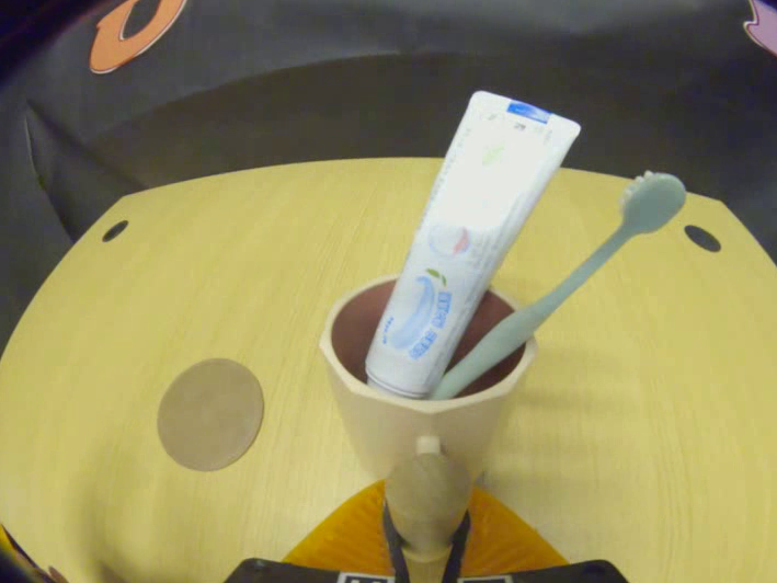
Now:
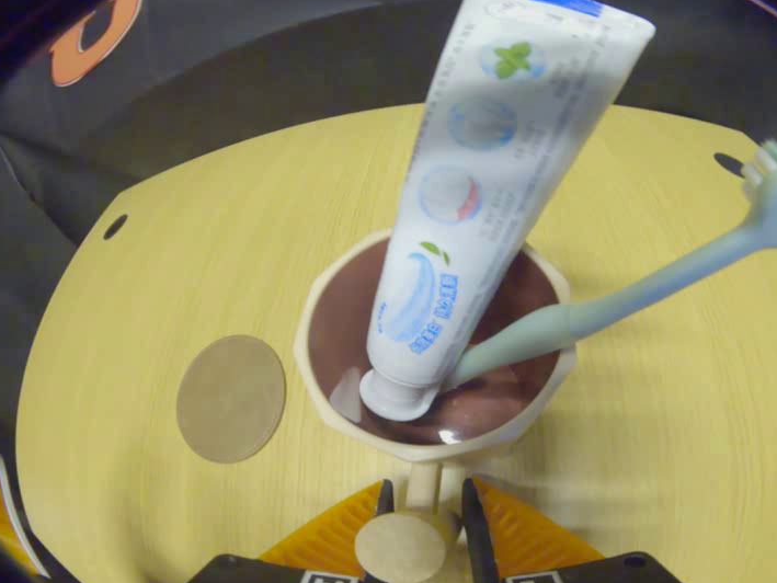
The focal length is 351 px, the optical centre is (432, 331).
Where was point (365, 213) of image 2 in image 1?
[353, 261]
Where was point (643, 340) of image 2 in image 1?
[585, 399]
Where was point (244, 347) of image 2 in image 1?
[228, 371]
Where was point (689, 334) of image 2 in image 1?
[629, 396]
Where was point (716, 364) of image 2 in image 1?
[652, 423]
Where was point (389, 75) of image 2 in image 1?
[395, 126]
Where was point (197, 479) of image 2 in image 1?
[168, 483]
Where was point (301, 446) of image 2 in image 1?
[271, 465]
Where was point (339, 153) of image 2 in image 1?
[338, 200]
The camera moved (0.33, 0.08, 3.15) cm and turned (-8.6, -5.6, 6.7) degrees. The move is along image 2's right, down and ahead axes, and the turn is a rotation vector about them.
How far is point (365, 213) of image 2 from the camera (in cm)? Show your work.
In image 1: (353, 261)
Lens distortion: too large to triangulate
Depth ≈ 27.0 cm
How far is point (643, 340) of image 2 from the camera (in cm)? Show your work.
In image 1: (585, 399)
Lens distortion: too large to triangulate
Depth ≈ 18.9 cm
